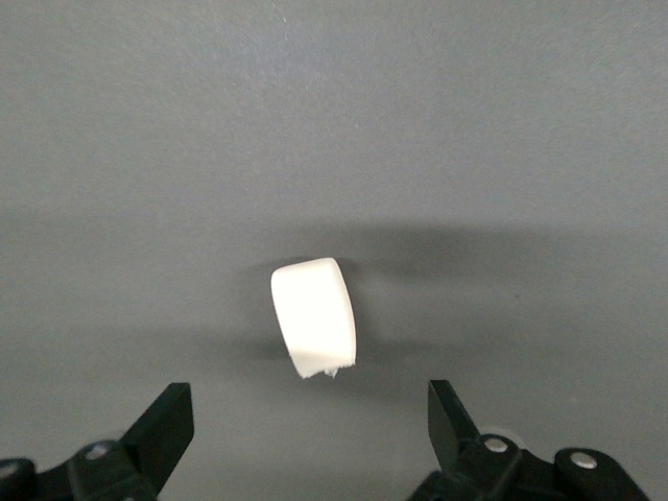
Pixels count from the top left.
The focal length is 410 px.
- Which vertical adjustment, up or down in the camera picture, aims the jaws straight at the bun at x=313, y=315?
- up
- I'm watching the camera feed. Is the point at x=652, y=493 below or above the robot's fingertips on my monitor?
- below
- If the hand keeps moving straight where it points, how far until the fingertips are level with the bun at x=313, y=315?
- 4.5 cm
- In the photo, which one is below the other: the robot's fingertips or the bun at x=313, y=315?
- the robot's fingertips
